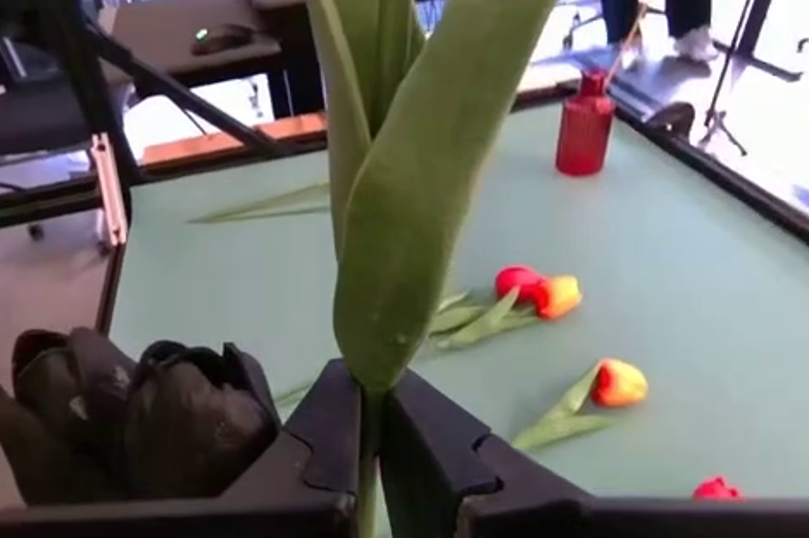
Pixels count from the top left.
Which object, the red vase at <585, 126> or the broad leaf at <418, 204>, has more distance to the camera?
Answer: I'd go with the red vase.
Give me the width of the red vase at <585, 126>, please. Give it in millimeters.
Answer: Just about 59 mm.
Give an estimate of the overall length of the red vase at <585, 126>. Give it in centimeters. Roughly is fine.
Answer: 13 cm or so.
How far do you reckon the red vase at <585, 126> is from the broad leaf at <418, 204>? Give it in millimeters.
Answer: 699 mm or so.
